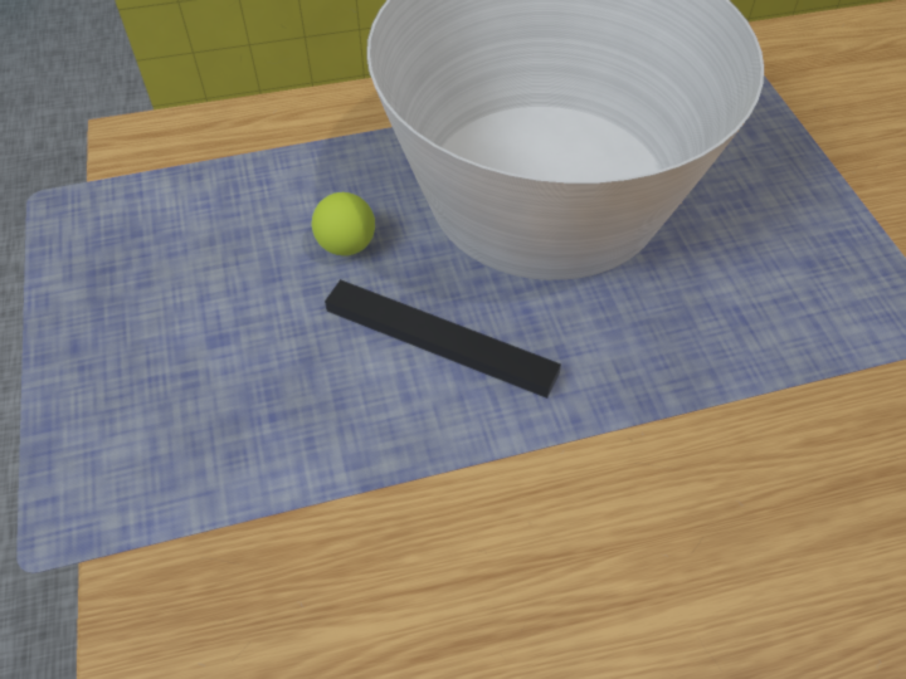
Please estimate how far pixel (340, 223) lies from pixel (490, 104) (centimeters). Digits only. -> 14.6
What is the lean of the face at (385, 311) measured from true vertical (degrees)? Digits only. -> 90
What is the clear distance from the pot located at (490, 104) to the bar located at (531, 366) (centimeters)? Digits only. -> 4.5
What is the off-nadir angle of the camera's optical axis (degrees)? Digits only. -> 36
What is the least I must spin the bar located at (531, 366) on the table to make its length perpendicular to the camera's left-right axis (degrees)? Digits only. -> 64
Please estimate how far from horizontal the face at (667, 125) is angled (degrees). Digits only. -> 73
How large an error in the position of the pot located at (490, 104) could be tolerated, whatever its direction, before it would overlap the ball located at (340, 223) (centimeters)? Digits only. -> 2.9
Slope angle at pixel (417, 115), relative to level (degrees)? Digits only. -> 74
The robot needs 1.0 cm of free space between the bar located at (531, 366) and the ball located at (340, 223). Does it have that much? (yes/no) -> Yes.
